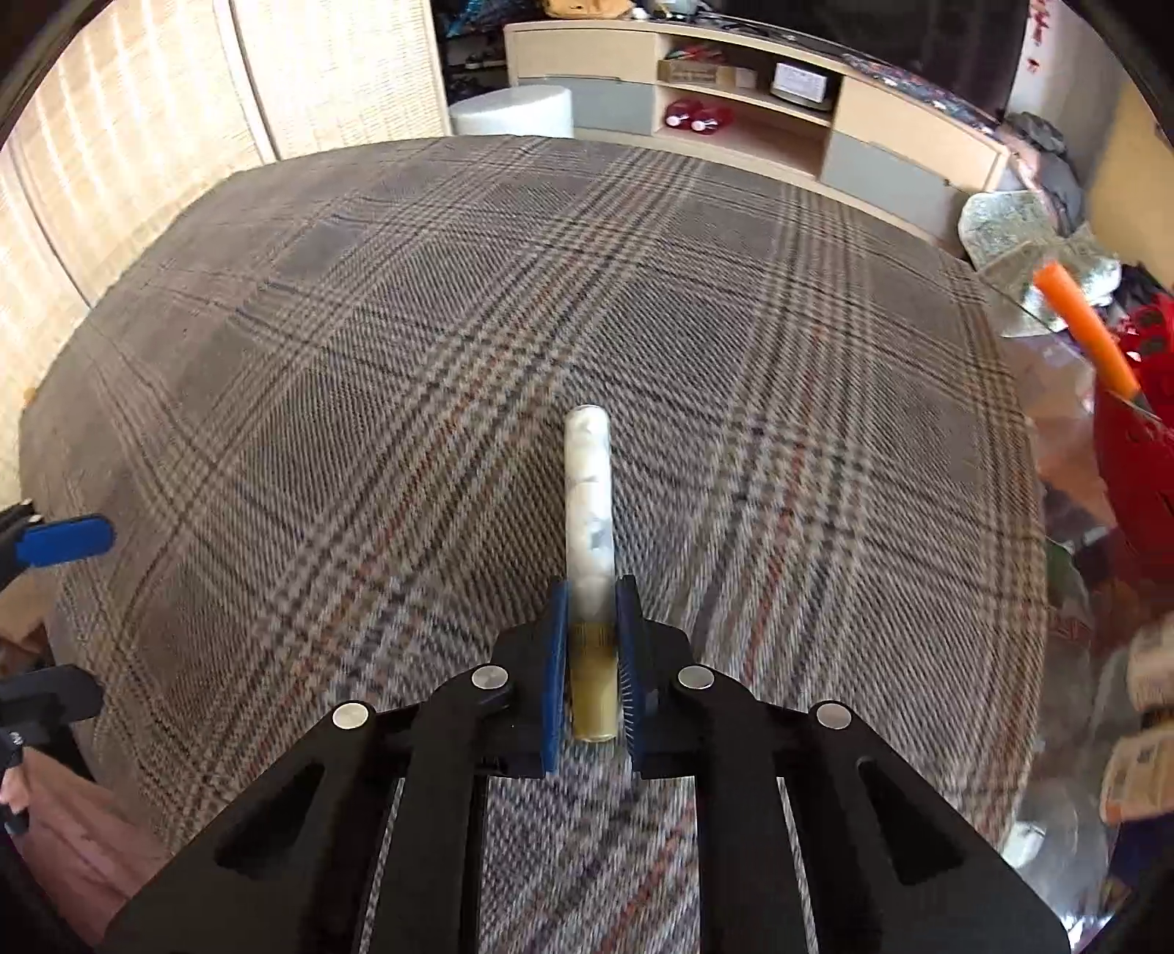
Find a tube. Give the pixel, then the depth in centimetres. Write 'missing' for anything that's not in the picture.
(588, 500), 13.0 centimetres

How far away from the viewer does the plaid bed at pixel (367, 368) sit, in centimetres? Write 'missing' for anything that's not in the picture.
17.6 centimetres.

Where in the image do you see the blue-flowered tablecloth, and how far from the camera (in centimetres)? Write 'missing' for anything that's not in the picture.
missing

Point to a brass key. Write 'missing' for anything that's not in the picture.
missing

